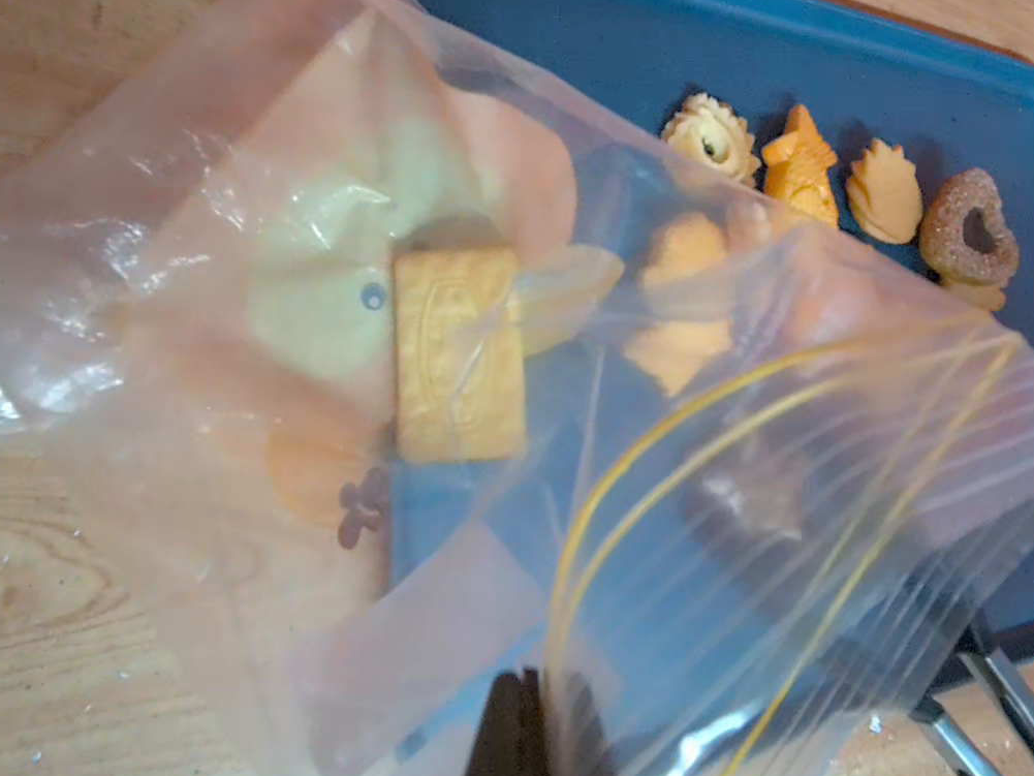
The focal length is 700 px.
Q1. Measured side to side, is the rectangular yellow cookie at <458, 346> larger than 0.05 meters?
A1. no

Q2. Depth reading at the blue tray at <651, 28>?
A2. 0.266 meters

